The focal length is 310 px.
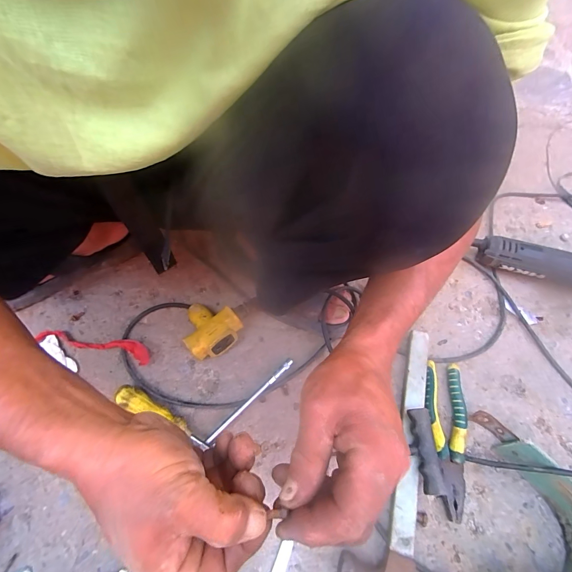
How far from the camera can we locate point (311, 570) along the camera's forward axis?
1.164 ft

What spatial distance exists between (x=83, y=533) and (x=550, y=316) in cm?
76.6

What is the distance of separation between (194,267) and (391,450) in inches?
17.71

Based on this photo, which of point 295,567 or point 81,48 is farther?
point 295,567

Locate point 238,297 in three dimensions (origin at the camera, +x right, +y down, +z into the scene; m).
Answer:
(-0.082, 0.021, 0.533)

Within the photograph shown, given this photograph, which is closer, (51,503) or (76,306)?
(51,503)

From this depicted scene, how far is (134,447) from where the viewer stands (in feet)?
0.617

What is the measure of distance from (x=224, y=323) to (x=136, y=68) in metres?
0.341

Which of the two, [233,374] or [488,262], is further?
[488,262]

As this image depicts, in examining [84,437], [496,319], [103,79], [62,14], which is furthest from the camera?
[496,319]

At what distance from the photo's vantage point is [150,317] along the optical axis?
0.504m

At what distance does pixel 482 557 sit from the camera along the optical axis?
36.7 cm

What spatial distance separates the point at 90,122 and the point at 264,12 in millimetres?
127

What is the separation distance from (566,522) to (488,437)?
4.32 inches

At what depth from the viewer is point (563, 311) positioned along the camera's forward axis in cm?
55.5

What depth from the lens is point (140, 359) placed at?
45.9cm

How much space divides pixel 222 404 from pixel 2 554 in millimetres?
283

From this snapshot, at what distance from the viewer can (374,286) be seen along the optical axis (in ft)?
0.920

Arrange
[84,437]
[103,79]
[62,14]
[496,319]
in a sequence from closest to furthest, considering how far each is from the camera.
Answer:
[62,14]
[103,79]
[84,437]
[496,319]

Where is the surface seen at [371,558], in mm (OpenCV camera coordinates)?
(99, 319, 361)

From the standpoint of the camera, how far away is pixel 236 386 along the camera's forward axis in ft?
1.496

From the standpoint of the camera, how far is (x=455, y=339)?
0.512 metres

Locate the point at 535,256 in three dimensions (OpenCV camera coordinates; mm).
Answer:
(436, -51, 541)
